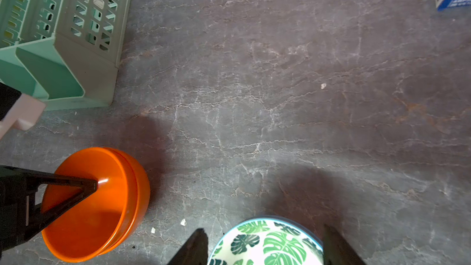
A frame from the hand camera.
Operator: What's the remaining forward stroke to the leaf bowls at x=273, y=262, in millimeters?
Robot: 56
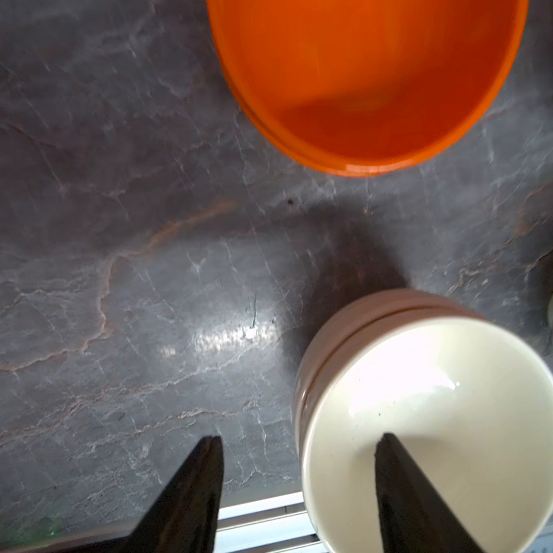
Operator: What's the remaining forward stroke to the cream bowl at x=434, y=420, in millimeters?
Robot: 63
